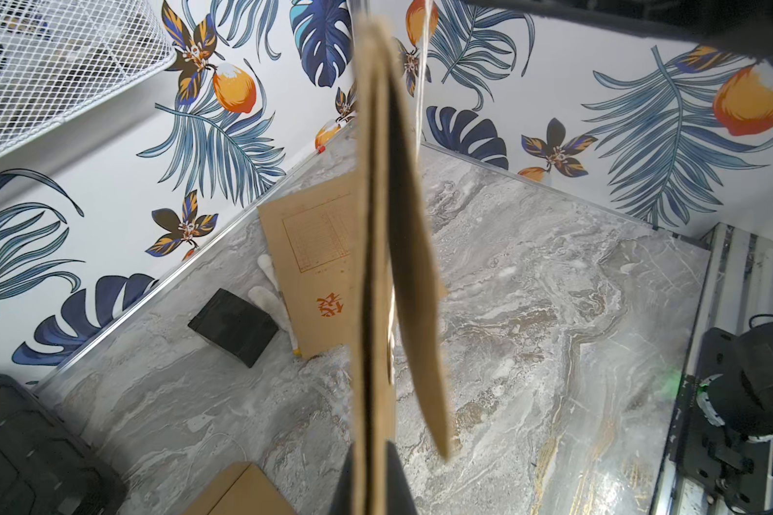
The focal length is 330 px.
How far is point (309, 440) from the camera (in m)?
0.41
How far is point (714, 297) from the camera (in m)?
0.47
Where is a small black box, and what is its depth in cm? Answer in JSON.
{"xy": [231, 323], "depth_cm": 46.2}
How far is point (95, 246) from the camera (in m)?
0.48
